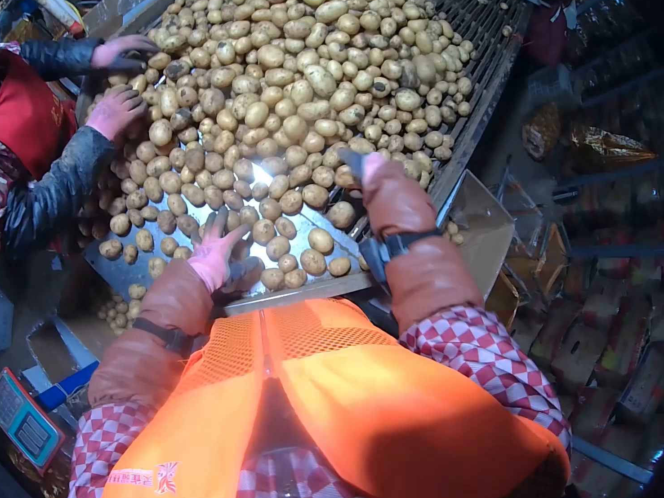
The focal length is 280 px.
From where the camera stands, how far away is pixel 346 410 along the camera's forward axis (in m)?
0.172

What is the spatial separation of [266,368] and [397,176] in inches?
12.59

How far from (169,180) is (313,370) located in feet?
1.584

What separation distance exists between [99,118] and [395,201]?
0.550 meters

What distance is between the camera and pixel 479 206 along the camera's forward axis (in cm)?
70.2

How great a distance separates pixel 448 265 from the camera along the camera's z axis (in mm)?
339

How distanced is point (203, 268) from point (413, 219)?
0.336m

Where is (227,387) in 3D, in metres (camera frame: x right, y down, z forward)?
(-0.091, 0.126, 0.214)

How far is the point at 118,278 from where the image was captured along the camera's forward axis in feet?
1.626

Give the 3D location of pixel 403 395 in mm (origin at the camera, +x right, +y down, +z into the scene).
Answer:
(56, 107, 180)

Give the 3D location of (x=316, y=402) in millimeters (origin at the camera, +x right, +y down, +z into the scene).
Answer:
(-8, 113, 182)

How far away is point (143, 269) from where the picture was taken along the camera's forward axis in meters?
0.508

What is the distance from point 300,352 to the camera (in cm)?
25.1

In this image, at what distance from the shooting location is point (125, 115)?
1.191ft

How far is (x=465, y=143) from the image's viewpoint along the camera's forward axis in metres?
0.597

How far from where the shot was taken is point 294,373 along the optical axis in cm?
21.6
